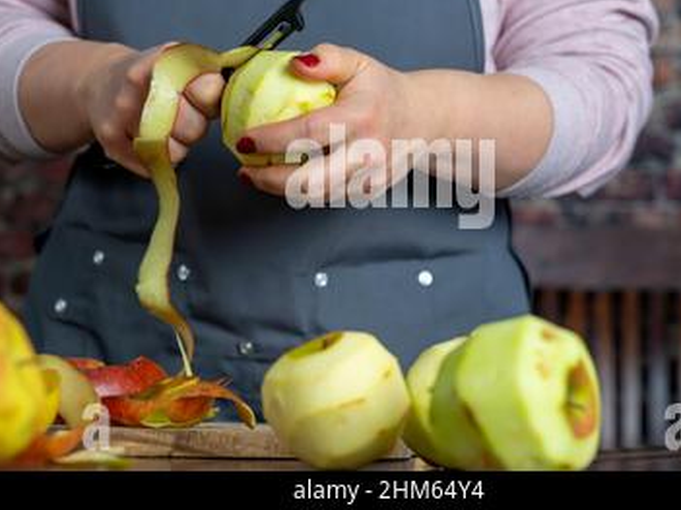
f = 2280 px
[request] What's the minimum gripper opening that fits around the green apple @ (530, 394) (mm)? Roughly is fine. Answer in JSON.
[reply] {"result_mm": 81}
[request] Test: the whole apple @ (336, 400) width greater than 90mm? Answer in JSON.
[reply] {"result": false}
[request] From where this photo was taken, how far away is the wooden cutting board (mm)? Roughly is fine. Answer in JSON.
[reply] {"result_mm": 1260}
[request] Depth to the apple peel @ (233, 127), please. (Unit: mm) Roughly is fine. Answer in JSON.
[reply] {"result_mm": 1253}
